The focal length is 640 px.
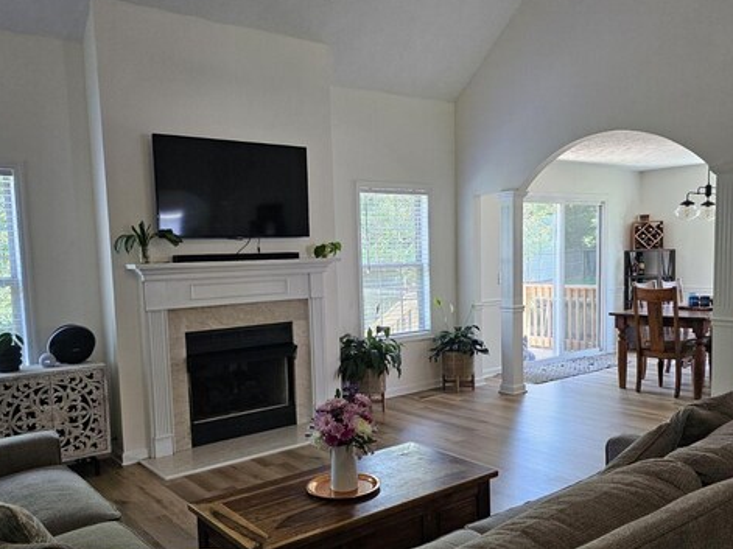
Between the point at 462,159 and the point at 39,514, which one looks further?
the point at 462,159

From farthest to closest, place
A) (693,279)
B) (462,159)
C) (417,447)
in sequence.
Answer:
1. (693,279)
2. (462,159)
3. (417,447)

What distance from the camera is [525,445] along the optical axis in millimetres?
4611

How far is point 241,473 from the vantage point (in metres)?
4.20

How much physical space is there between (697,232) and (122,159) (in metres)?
7.80

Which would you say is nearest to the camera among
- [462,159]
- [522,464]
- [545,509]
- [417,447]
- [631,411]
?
[545,509]

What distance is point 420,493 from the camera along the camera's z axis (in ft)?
8.27

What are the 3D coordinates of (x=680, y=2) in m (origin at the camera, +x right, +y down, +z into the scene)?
(2.37, -2.05, 4.85)

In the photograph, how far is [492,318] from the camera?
7.17 meters

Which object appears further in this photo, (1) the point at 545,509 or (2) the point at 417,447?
(2) the point at 417,447

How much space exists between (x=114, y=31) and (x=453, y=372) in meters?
4.25

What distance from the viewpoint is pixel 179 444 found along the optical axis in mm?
4680

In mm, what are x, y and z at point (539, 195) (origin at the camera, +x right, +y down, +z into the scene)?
(2215, -1009, 8149)

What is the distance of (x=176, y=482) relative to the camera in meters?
4.06

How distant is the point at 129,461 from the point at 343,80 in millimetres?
3720

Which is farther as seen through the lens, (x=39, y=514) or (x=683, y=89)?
(x=683, y=89)

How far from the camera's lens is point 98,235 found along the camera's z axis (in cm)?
468

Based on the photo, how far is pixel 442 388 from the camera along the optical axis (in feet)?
21.9

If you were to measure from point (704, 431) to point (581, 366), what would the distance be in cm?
597

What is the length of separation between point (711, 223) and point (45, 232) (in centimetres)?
820

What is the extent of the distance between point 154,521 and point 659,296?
4.87 metres

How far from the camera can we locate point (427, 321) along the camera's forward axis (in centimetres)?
670

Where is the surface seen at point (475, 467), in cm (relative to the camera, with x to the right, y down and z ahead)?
(50, 88, 283)
